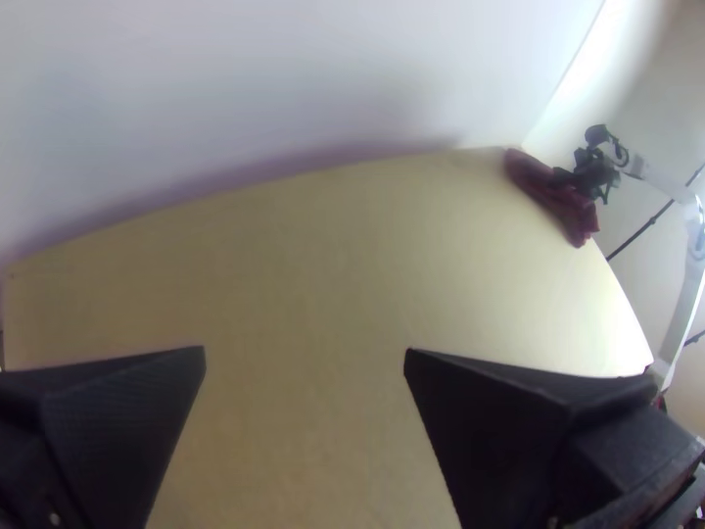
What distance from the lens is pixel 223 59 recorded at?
413 mm

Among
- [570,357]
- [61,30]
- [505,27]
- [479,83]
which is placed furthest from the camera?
[479,83]

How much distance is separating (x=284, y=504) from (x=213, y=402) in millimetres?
149

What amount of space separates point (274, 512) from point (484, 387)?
36.0cm

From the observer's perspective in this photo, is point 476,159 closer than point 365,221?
No

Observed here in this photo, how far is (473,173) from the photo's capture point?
2.277 ft

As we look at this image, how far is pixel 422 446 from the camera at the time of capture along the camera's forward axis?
383mm

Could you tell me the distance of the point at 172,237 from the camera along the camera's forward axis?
1.459 ft

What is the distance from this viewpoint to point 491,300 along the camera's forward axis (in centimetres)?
52.9

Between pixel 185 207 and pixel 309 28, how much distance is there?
350mm

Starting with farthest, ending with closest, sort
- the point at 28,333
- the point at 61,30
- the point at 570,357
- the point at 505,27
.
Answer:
the point at 505,27 → the point at 570,357 → the point at 28,333 → the point at 61,30

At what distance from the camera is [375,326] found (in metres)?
0.454

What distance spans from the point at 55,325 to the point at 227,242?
29.0 centimetres

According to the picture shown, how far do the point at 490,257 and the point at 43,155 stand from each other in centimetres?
78.3

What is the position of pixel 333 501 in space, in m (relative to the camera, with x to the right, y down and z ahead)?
(-0.012, 0.275, 0.324)

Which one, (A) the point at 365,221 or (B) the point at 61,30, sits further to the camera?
(A) the point at 365,221

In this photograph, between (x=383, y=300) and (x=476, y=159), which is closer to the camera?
(x=383, y=300)

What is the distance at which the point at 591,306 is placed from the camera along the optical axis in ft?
1.960

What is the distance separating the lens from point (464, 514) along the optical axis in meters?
0.068

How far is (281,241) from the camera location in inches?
19.16

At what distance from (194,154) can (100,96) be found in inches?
8.42

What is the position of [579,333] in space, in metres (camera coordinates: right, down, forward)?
(0.455, 0.130, 0.549)

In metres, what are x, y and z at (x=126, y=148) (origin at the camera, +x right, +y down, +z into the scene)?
(-0.366, -0.198, 0.444)
